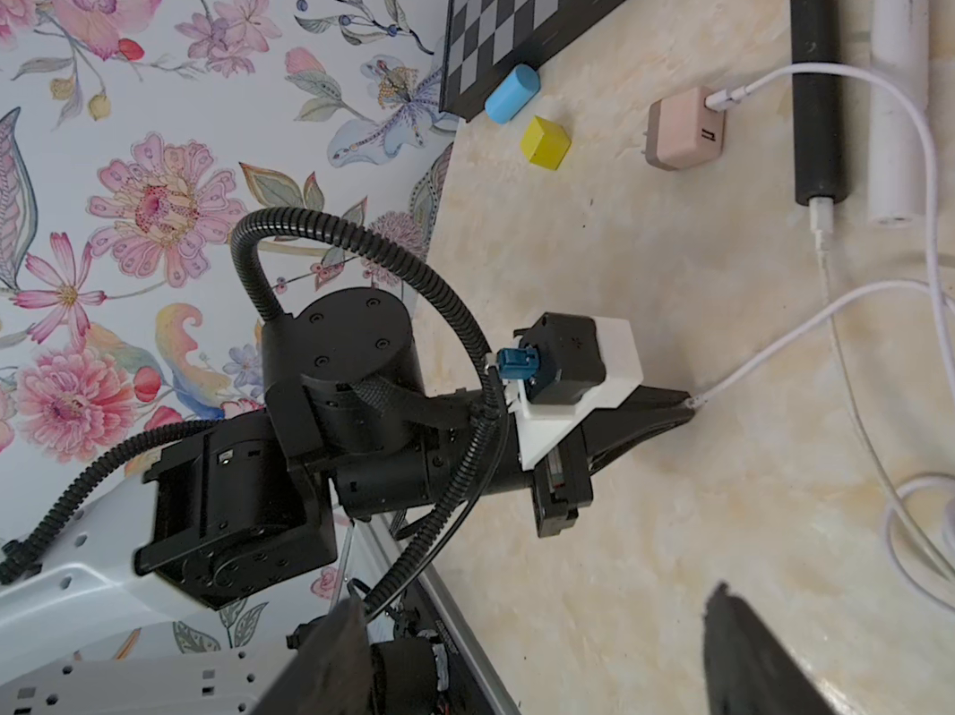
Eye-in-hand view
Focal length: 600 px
The width of the pink wall adapter is 5.1 centimeters.
The camera sees the pink wall adapter at a depth of 37.8 centimeters.
